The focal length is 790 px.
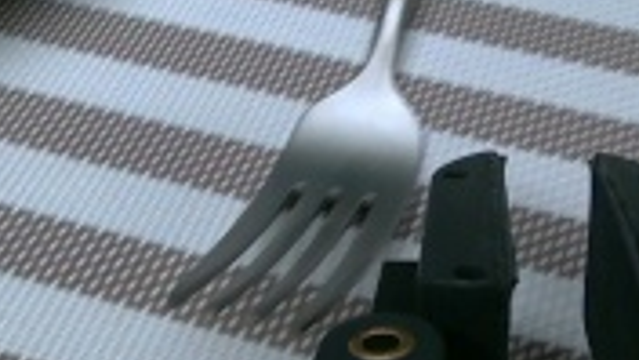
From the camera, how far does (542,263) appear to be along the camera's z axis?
0.404ft

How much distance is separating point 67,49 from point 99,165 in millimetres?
30

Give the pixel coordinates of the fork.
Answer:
[364, 125]

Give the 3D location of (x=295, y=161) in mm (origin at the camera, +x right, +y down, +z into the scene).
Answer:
(-3, -3, 137)

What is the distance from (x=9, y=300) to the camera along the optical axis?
13.4cm

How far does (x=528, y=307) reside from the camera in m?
0.12

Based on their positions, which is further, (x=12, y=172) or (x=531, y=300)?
(x=12, y=172)

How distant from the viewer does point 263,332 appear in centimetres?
12.4

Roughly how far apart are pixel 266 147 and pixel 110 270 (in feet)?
0.11

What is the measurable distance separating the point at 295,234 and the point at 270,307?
0.042ft

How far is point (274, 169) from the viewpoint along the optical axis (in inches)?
5.42

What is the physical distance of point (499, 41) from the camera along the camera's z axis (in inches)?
5.90

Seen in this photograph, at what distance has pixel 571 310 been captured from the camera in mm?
118

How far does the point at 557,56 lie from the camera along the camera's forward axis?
0.15 meters

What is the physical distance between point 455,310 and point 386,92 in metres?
0.08

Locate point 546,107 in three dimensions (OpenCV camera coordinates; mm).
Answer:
(41, -13, 140)
